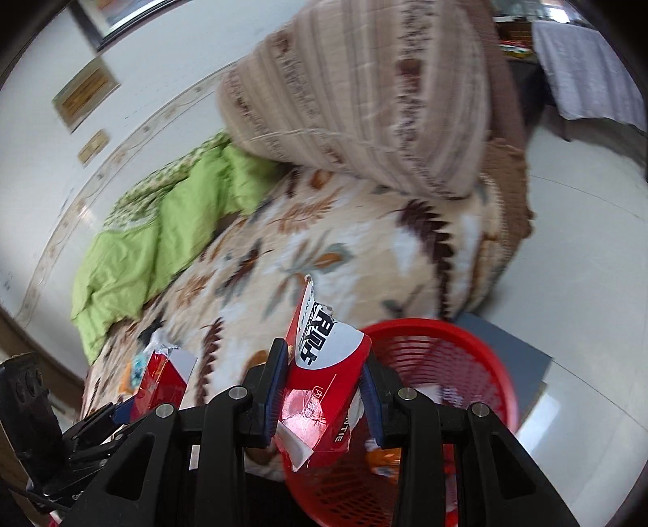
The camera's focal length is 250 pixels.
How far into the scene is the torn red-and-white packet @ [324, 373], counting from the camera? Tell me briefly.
Estimated at 0.108 m.
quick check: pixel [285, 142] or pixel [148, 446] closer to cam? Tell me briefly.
Pixel [148, 446] is in front.
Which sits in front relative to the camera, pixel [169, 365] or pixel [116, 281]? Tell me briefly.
Pixel [169, 365] sits closer.
